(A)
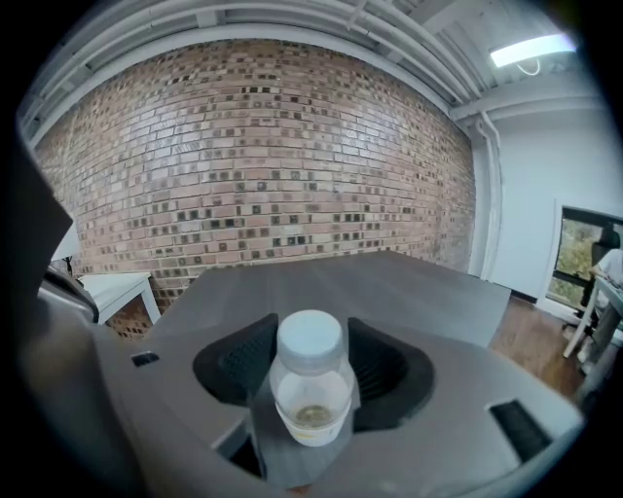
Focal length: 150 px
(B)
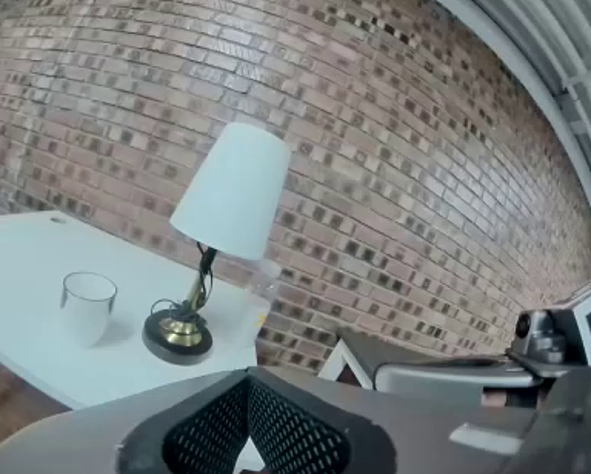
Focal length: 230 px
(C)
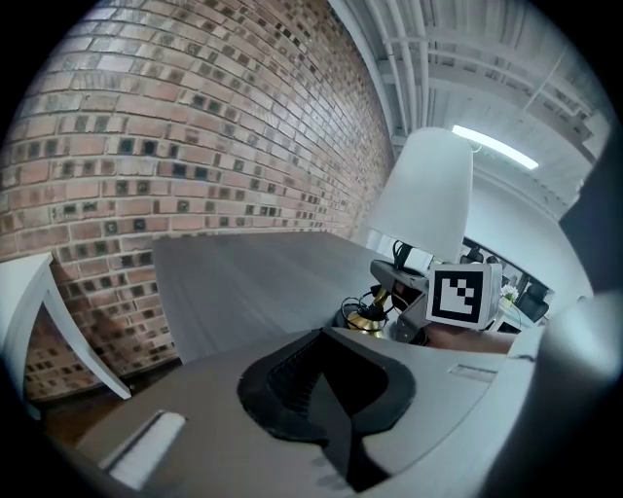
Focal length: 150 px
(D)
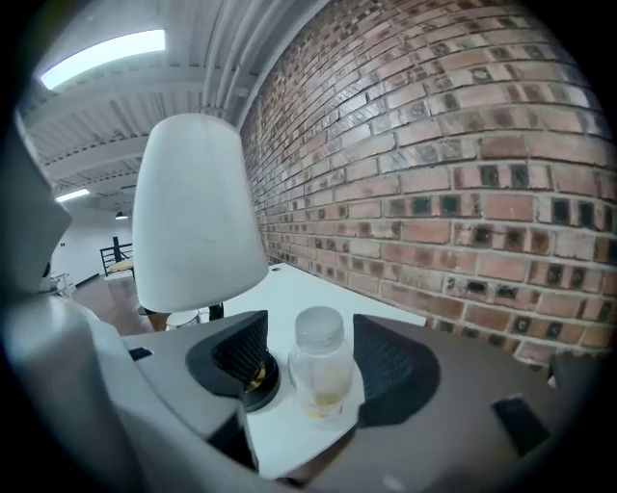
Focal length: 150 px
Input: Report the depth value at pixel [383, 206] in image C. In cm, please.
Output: 19.2 centimeters
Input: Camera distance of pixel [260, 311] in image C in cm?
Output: 26.8 centimeters
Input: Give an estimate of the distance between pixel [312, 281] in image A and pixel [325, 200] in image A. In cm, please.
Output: 47.5 centimeters
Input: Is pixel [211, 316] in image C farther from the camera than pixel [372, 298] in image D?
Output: no
